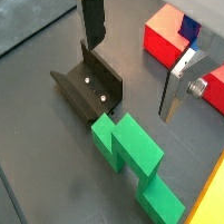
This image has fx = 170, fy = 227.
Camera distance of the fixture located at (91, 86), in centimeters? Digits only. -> 37.0
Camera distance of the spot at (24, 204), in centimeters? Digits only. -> 28.3
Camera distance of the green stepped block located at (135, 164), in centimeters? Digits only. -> 20.5
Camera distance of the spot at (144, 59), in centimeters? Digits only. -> 40.6
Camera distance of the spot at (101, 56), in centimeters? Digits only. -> 41.5
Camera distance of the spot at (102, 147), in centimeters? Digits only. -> 28.4
